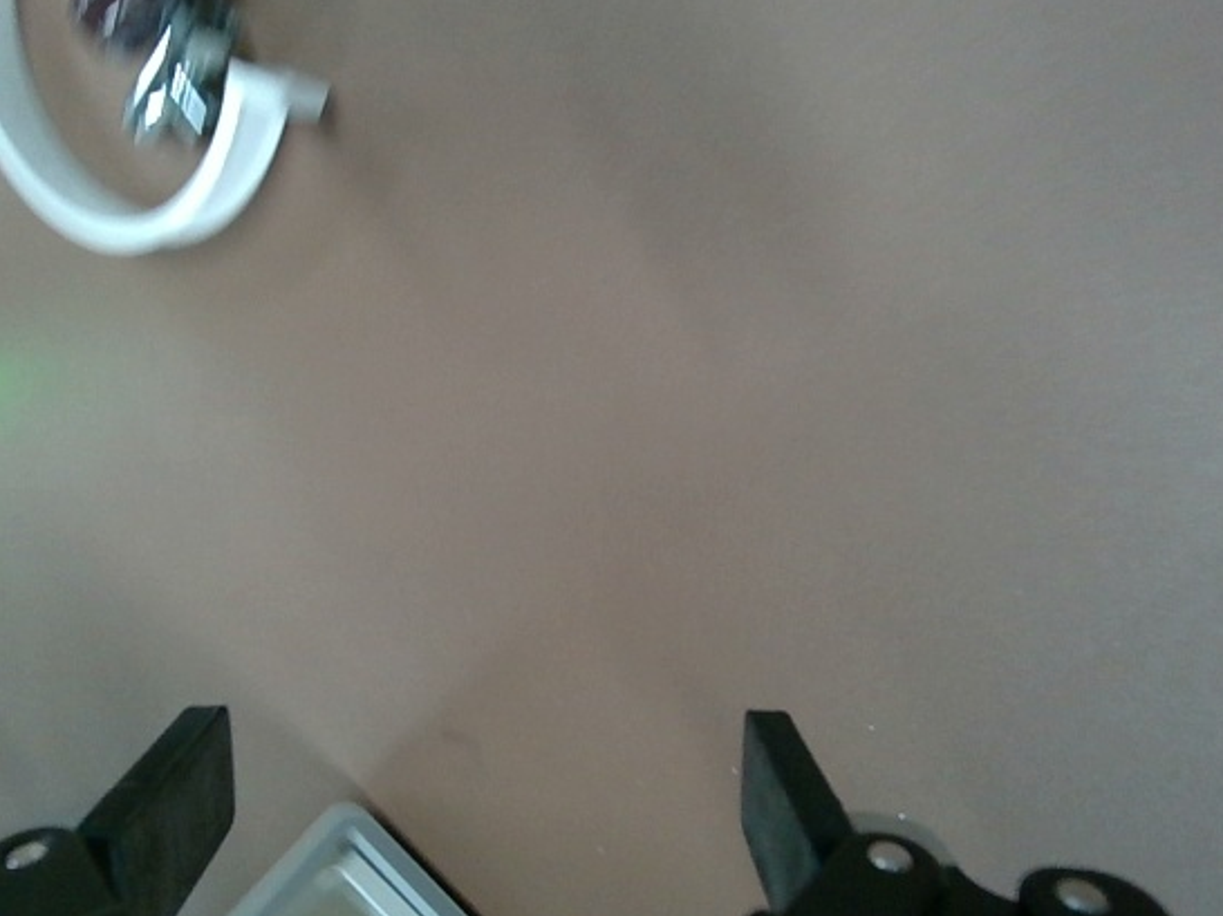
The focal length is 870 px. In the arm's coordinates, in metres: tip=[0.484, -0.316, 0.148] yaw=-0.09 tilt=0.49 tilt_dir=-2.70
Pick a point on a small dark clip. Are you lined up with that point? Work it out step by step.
Small dark clip: at (155, 10)
Going straight down, the gripper lands at: (698, 480)
Offset right in the picture: about -0.202 m
Offset up in the picture: about 0.157 m
Picture right, in the arm's axes = (cos(yaw), sin(yaw)) = (cos(-0.09), sin(-0.09)) = (0.996, -0.090)
Picture up, in the arm's axes = (-sin(yaw), cos(yaw)) = (0.090, 0.996)
Move = offset right * picture right + offset up * picture up = -0.202 * (0.996, -0.090) + 0.157 * (0.090, 0.996) = (-0.187, 0.175) m
New position = tip + move = (0.484, -0.316) + (-0.187, 0.175) = (0.297, -0.141) m
Length of the move = sqrt((-0.187)^2 + 0.175^2) = 0.256 m
Lined up (within 0.02 m)? 0.256 >= 0.02, so no
